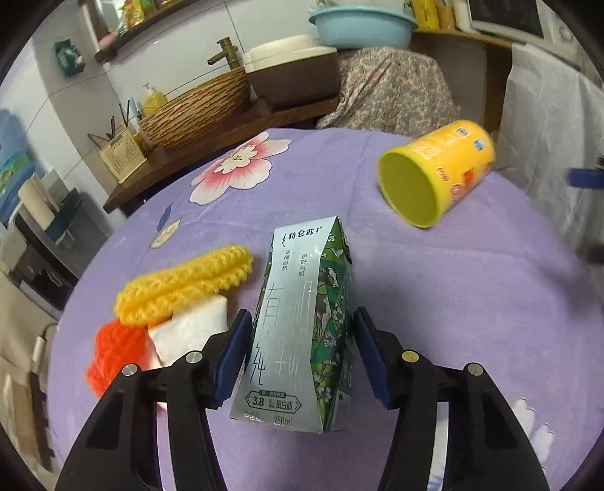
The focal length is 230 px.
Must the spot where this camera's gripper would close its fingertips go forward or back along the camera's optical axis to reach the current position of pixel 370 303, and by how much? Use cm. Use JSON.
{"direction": "forward", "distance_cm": 2.6}

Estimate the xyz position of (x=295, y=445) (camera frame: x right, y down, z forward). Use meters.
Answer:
(-0.005, 0.120, 0.109)

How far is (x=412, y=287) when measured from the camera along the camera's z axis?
15.5 cm

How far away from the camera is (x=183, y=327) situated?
13.9 cm

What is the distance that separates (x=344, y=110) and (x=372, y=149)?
33.5cm

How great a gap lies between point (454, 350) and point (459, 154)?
0.147m

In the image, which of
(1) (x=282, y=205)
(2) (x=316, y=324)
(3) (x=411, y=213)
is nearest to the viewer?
(2) (x=316, y=324)

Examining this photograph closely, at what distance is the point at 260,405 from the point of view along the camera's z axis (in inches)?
3.07

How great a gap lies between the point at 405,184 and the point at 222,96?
561 millimetres

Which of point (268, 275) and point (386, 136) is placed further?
point (386, 136)

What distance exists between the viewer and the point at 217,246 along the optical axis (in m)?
0.218

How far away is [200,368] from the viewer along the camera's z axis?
2.68 inches

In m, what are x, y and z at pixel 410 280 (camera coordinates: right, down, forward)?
(0.079, 0.020, 0.158)

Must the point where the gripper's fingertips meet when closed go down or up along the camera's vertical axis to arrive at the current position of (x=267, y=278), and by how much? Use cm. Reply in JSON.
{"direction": "up", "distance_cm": 2.2}

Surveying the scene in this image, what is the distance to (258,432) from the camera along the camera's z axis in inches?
4.63

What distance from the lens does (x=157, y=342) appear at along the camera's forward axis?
0.128 m

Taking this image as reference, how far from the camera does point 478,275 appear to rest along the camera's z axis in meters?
0.142

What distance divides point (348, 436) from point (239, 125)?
0.617m

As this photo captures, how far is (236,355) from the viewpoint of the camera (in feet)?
0.280

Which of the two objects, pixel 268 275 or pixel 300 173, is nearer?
pixel 268 275

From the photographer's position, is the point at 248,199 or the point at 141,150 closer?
the point at 248,199

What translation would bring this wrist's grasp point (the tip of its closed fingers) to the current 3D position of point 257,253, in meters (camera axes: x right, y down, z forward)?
(-0.040, -0.035, 0.073)

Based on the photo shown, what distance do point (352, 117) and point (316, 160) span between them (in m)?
0.379

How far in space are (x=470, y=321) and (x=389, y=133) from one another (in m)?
0.254

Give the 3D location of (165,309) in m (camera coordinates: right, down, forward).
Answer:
(-0.088, 0.036, 0.127)

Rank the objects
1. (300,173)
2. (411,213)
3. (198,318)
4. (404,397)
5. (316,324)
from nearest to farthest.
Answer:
1. (404,397)
2. (316,324)
3. (198,318)
4. (411,213)
5. (300,173)

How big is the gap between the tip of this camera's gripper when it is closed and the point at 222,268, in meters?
0.066
